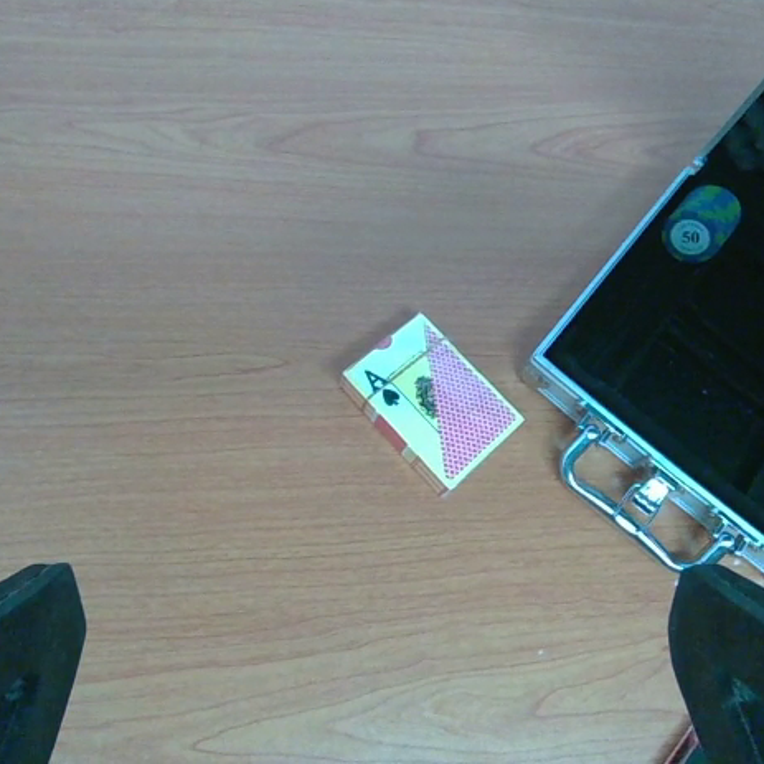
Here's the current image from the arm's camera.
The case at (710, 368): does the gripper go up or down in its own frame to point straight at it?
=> down
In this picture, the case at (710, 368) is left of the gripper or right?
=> right
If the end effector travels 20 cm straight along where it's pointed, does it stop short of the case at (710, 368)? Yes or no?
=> yes
